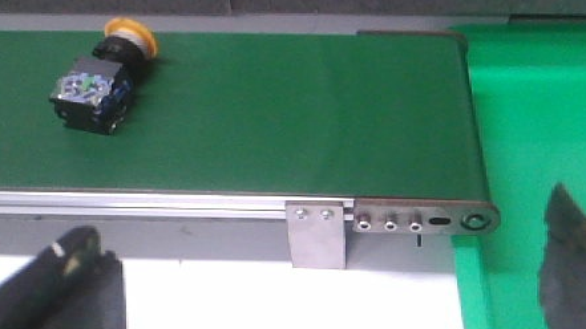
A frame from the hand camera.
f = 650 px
Along the approach vector, what's the offset from the TCP to the silver rail bracket at (315, 223)? Tell me briefly.
=> About 9.0 inches.
